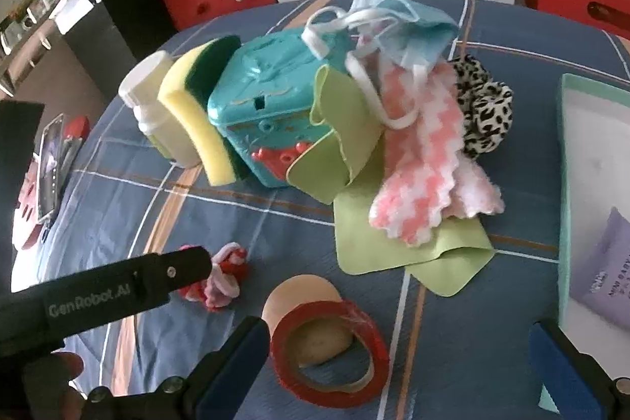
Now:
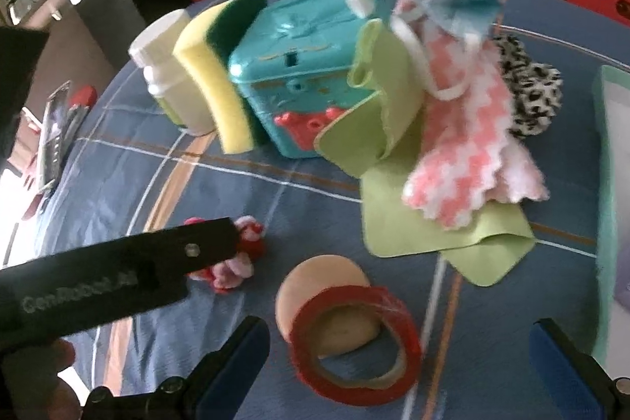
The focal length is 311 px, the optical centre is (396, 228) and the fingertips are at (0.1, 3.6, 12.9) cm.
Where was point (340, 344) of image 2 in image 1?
[317, 354]
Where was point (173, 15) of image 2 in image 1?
[156, 57]
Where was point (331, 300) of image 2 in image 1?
[306, 314]
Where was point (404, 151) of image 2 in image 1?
[369, 176]
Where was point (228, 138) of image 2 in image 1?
[213, 172]
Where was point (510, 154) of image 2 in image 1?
[463, 173]
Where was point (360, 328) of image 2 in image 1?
[334, 339]
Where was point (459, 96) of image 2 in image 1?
[412, 123]
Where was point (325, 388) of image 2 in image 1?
[306, 393]
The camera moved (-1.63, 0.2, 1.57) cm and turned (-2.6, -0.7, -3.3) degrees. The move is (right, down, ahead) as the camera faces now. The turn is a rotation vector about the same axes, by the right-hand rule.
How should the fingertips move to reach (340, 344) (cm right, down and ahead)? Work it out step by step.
In image 1: (317, 354)
Lens distortion: too large to triangulate
Depth ≈ 13.1 cm
Right of the camera ≈ -2.5 cm
Down from the camera ≈ 5.2 cm
From the fingertips = (right, down, depth) - fingertips = (-2.5, 5.2, 13.1) - (0.1, 3.6, 12.9) = (-2.6, 1.6, 0.2) cm
Is that point where the fingertips would close? maybe
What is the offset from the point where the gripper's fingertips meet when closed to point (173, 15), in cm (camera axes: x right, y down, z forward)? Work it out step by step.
In image 1: (156, 57)
Lens distortion: too large to triangulate
Depth ≈ 13.6 cm
Right of the camera ≈ -15.6 cm
Down from the camera ≈ -14.9 cm
From the fingertips = (right, down, depth) - fingertips = (-15.6, -14.9, 13.6) - (0.1, 3.6, 12.9) = (-15.7, -18.5, 0.7) cm
Is that point where the fingertips would close? no
